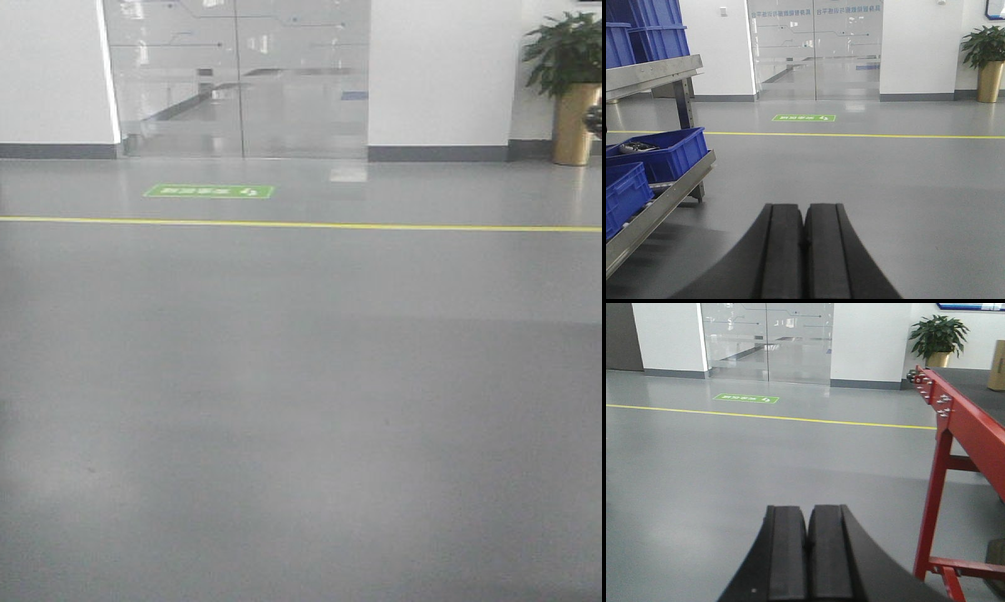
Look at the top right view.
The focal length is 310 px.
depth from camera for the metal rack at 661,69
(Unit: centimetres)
128.5 centimetres
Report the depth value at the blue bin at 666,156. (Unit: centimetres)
140.5 centimetres
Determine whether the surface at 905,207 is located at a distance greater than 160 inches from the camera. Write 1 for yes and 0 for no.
0
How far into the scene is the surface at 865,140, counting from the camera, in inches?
115.8 inches
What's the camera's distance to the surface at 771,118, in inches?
149.3 inches
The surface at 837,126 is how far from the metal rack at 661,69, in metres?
2.312 metres
